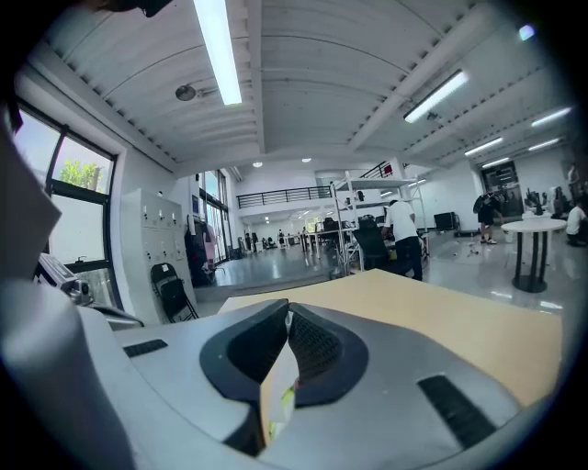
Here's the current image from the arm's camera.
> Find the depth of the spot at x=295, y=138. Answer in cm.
Its depth is about 224.5 cm.
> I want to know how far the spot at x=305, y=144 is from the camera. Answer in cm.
About 244.2 cm from the camera.
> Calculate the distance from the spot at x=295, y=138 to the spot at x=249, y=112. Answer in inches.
Just about 39.3 in.
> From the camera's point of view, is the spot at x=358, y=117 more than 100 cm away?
yes
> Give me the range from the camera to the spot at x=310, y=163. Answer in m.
It's 4.225 m away.
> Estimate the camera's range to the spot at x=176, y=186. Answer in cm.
226.7 cm.
